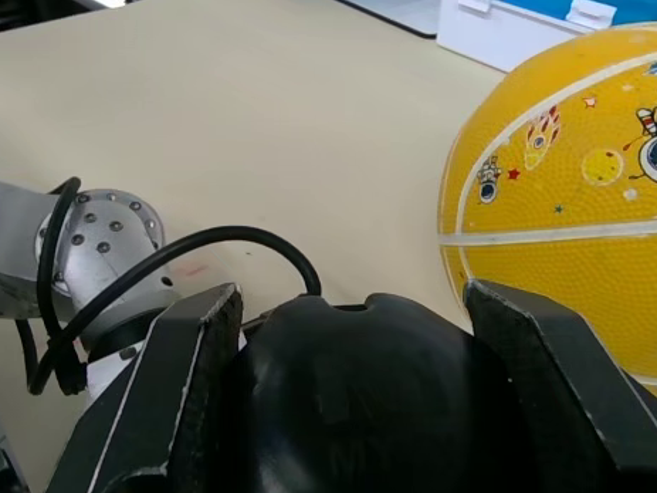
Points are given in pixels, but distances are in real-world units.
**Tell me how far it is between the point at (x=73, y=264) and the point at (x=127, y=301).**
3.6 cm.

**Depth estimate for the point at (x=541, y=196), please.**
22.4 cm.

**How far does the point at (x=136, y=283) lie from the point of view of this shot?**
20.9 cm.

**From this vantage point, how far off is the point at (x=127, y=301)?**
21.7 cm.

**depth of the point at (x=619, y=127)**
21.3 cm.

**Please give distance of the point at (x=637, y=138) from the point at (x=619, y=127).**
0.8 cm.

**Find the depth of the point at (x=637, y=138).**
20.9 cm.

